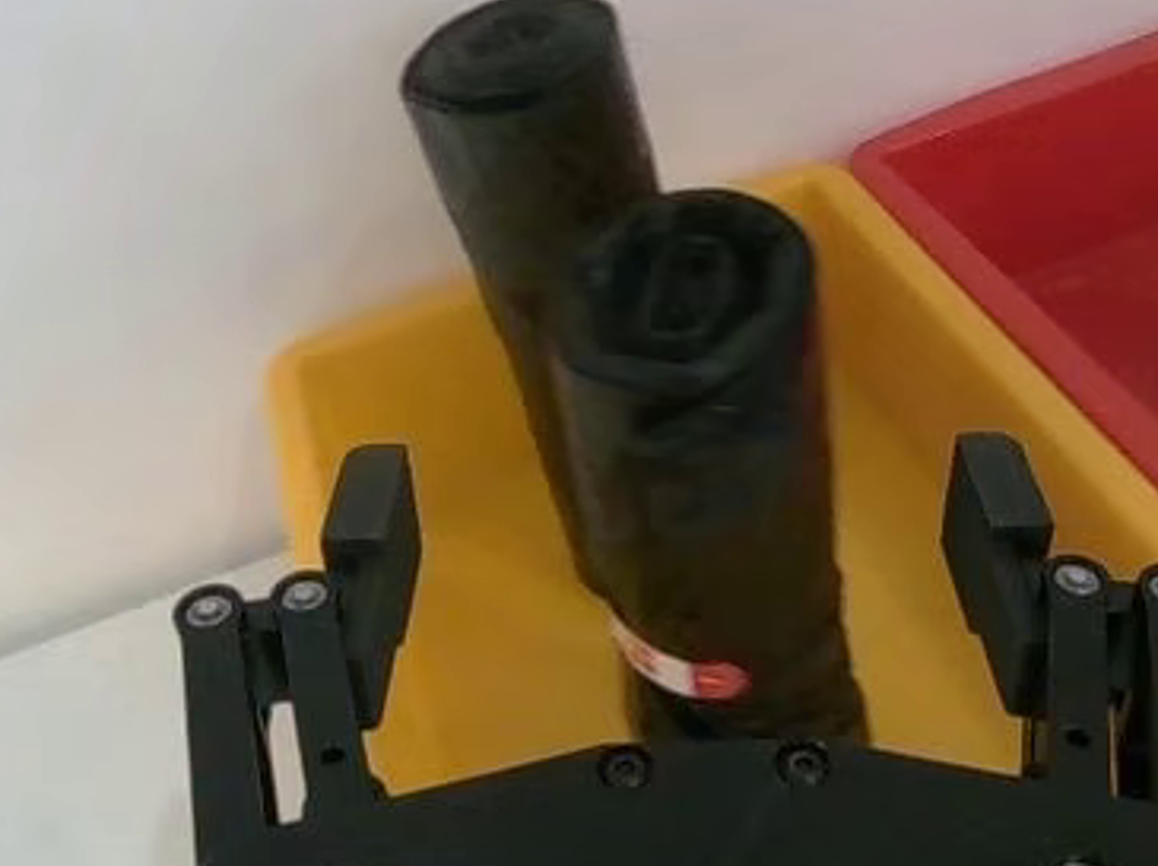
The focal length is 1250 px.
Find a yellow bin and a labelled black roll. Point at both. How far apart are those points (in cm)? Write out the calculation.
Yellow bin: pixel (506, 670), depth ≈ 34.0 cm
Labelled black roll: pixel (690, 309), depth ≈ 19.0 cm
Offset across the image ≈ 10.3 cm
Depth offset = 34.0 - 19.0 = 15.0 cm
Straight-line distance = √(offset across the image² + depth offset²) = √(10.3² + 15.0²) = 18.2 cm
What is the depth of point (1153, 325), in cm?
41.3
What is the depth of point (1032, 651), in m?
0.148
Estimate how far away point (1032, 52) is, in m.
0.408
